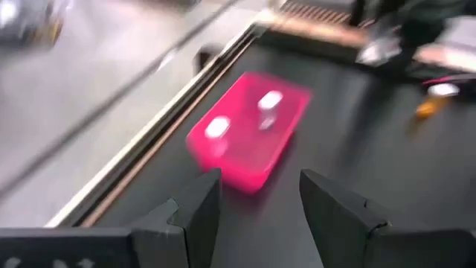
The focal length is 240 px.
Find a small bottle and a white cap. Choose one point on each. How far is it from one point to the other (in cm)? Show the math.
Small bottle: at (268, 103), depth ≈ 40.0 cm
White cap: at (219, 126), depth ≈ 36.2 cm
Difference in the image plane ≈ 8.8 cm
Depth difference = 40.0 − 36.2 = 3.8 cm
Distance = √(difference in the image plane² + depth difference²) = √(8.8² + 3.8²) = 9.6 cm
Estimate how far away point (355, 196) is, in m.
0.076
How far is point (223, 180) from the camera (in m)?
0.379
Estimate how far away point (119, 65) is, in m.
2.009
